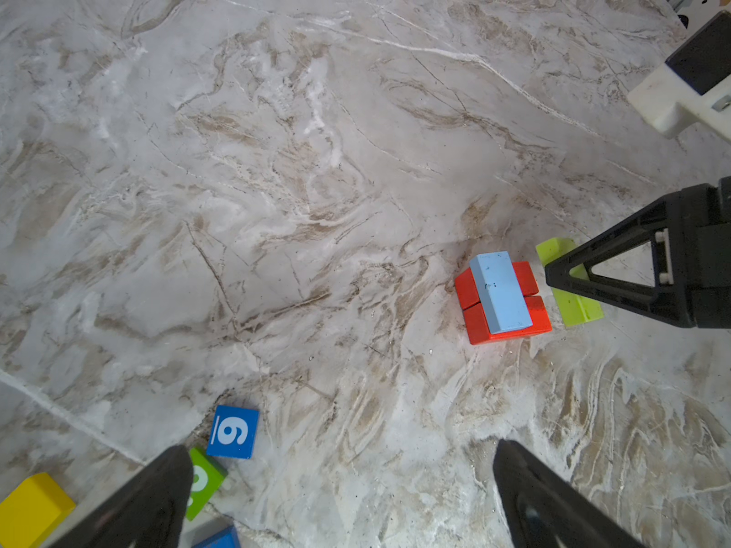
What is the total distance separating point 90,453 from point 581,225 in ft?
1.59

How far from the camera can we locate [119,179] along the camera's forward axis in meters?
0.27

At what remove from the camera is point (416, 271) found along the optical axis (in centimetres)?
29.6

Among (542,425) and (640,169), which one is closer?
(542,425)

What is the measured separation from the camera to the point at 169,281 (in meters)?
0.24

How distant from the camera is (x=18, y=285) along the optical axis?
219 mm

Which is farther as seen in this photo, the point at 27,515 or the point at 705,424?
the point at 705,424

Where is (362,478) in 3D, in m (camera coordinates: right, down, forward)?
(-0.003, 0.144, 0.226)

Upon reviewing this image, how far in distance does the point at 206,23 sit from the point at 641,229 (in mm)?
443

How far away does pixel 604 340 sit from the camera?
1.031 ft

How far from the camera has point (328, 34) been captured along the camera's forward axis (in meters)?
0.38

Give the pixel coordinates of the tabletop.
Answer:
[291, 190]

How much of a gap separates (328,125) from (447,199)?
0.15 m

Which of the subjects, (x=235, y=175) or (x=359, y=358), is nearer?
(x=359, y=358)

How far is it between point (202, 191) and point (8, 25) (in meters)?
0.26

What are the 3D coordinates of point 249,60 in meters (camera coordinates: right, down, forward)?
(-0.130, -0.219, 0.343)

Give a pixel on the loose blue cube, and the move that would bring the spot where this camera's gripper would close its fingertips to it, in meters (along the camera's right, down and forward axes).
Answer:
(233,432), offset (-0.085, 0.048, 0.114)

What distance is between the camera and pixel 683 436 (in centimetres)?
29.6

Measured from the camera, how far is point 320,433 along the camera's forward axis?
230 millimetres
